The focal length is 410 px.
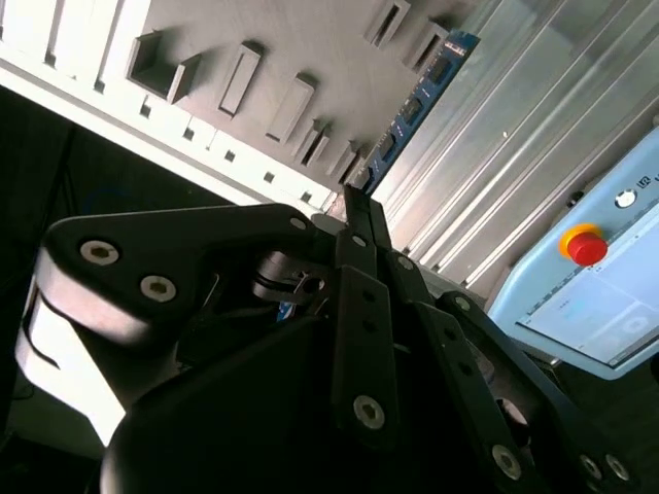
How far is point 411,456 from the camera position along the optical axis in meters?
0.070

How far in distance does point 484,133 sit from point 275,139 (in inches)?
7.09

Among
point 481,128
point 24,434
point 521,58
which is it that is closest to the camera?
point 521,58

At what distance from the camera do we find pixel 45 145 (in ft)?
3.789

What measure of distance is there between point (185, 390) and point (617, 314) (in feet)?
1.596

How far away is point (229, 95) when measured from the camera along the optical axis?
1.061 feet

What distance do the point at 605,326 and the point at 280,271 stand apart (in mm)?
452

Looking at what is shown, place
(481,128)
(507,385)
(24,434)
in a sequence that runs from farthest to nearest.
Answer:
1. (24,434)
2. (481,128)
3. (507,385)

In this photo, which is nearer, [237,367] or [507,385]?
[237,367]

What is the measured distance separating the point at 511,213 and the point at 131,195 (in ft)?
3.849

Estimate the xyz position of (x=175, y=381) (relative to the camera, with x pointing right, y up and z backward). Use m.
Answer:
(-0.025, -0.022, -0.065)

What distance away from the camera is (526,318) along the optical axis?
0.416 metres

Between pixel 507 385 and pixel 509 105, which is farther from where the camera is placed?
pixel 509 105

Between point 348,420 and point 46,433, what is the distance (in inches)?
91.22

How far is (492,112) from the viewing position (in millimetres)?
343

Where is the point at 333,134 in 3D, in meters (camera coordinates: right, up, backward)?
(0.004, 0.094, -0.349)

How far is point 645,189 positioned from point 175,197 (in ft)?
3.877

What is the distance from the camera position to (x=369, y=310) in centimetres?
9.2

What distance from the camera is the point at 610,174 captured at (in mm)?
331

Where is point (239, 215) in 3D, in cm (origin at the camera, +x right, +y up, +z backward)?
(-2.3, 0.7, -10.6)

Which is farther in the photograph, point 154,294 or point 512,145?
point 512,145

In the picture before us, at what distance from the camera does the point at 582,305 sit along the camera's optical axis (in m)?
0.409

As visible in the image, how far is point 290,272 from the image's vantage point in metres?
0.112
